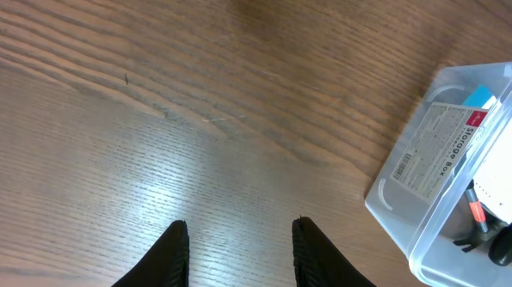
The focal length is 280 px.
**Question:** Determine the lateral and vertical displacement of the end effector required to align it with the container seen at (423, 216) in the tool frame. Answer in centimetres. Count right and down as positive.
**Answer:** [12.8, 7.7]

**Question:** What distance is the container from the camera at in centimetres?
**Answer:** 20.9

